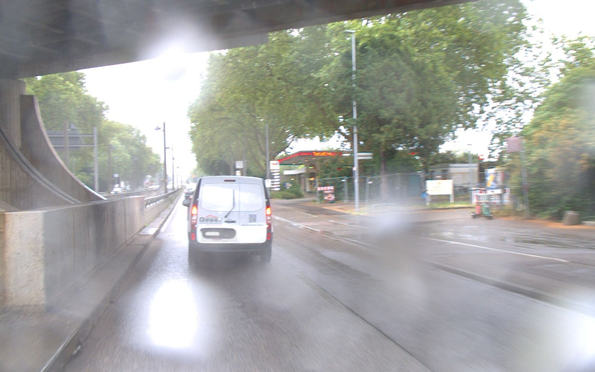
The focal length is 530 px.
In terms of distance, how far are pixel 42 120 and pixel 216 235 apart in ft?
31.7

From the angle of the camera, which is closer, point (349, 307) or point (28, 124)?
point (349, 307)

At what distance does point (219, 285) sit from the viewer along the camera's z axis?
857 centimetres

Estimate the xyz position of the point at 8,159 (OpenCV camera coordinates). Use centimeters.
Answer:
(-662, -59, 1217)

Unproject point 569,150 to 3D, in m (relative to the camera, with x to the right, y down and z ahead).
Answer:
(8.51, -1.06, 16.59)

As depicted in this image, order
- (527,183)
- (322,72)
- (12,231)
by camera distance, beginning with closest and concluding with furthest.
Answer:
1. (12,231)
2. (527,183)
3. (322,72)

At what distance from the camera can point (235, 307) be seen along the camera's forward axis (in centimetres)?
1010

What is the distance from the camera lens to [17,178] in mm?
12185

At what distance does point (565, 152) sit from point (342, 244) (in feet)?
25.2

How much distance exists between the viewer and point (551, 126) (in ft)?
63.8

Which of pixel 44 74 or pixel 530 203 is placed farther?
pixel 530 203

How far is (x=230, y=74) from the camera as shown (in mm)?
42671

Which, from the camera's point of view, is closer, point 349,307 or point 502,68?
point 349,307

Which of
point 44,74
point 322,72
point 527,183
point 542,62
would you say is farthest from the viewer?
point 542,62

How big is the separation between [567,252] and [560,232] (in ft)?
15.1

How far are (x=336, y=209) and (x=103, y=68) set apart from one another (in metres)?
21.1

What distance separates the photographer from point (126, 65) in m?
16.8

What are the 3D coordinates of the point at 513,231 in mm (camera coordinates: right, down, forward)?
(6706, 1330, 16446)

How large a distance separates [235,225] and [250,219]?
0.32 metres

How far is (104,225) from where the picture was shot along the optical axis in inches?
387

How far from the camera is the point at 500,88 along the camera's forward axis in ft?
133

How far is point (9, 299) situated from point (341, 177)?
38.5 m

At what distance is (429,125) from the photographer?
100 feet
